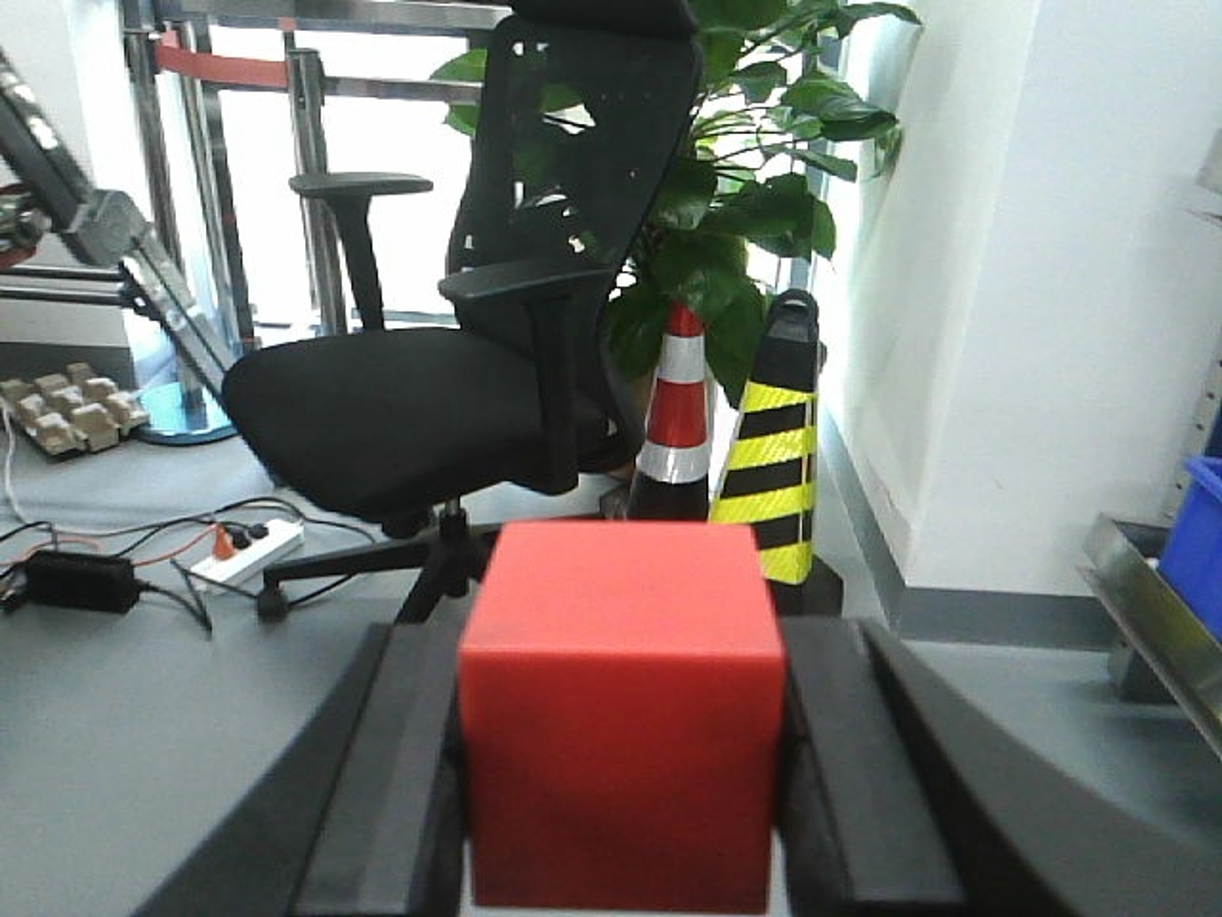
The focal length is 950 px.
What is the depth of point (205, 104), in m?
1.795
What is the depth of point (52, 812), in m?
1.247
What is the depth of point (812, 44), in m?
1.868
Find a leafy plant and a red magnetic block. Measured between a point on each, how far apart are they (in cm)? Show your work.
Leafy plant: pixel (778, 214), depth: about 164.0 cm
Red magnetic block: pixel (621, 654), depth: about 8.6 cm
Offset across the image: about 47.8 cm
Depth offset = 164.0 - 8.6 = 155.4 cm
Straight-line distance = sqrt(offset across the image^2 + depth offset^2) = sqrt(47.8^2 + 155.4^2) = 162.6 cm
